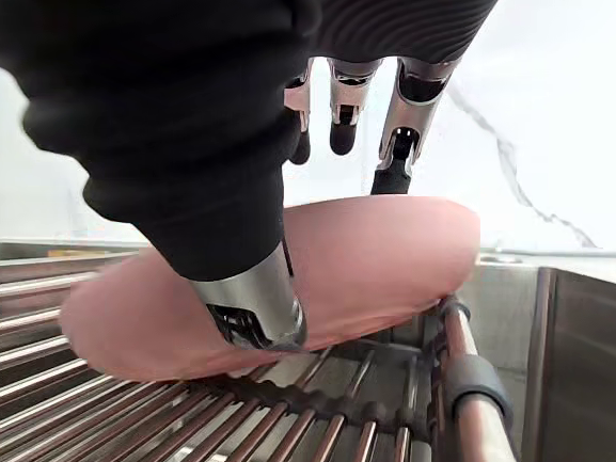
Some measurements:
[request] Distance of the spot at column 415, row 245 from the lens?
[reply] Roughly 12.8 centimetres from the viewpoint.
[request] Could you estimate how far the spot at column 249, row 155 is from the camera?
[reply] That's 5.8 centimetres.
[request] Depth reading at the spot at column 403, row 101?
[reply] 13.6 centimetres.
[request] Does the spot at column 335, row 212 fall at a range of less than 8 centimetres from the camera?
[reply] No
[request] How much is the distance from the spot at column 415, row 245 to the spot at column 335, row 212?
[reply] Roughly 3.5 centimetres.
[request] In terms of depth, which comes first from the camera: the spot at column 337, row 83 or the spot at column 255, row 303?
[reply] The spot at column 255, row 303, I think.
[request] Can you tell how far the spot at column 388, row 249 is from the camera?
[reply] Close to 12.4 centimetres.
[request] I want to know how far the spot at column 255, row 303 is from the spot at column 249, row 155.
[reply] ~4.5 centimetres
